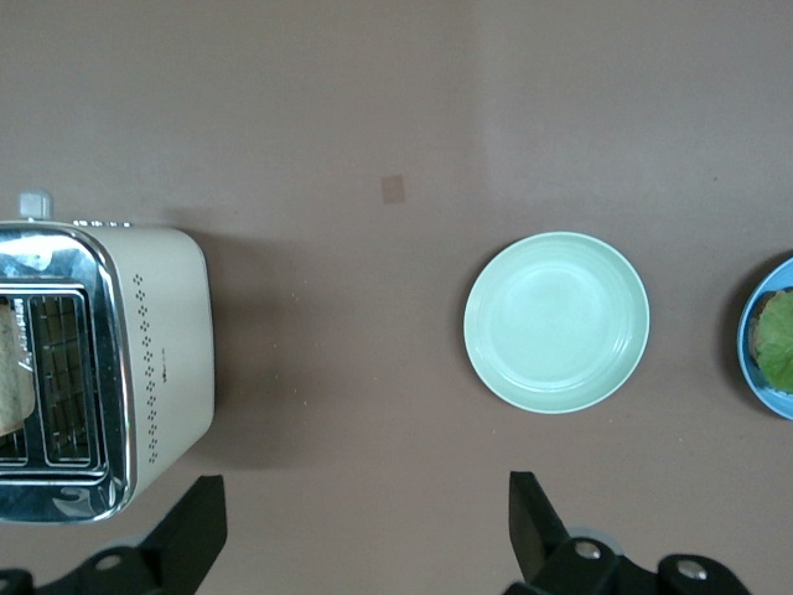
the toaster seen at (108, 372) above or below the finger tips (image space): Above
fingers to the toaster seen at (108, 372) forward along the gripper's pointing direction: 0.209 m
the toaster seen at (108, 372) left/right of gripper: Left
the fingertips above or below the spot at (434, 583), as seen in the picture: Above
